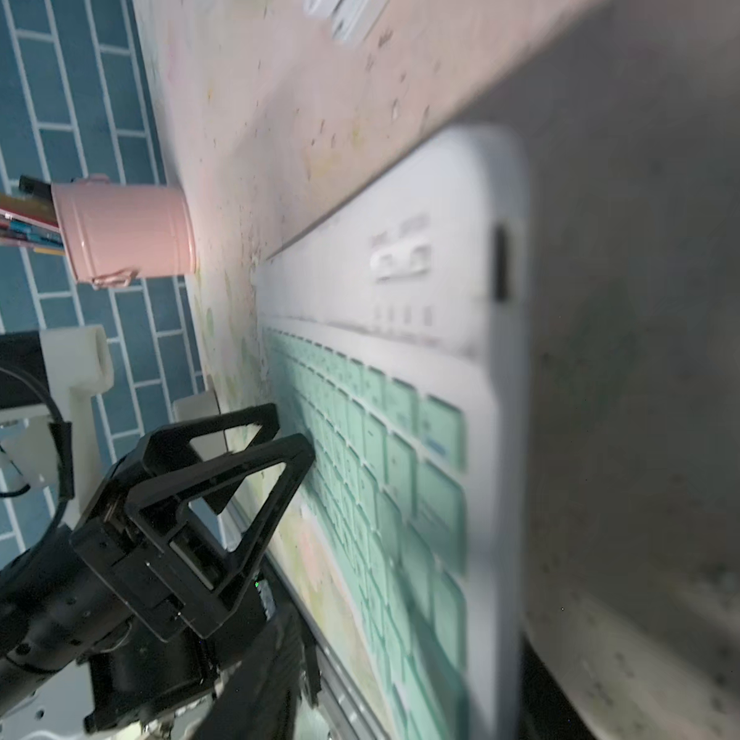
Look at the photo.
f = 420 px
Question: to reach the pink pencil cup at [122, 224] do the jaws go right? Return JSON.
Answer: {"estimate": false}

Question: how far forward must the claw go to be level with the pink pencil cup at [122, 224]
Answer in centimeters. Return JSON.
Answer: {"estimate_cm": 36.7}

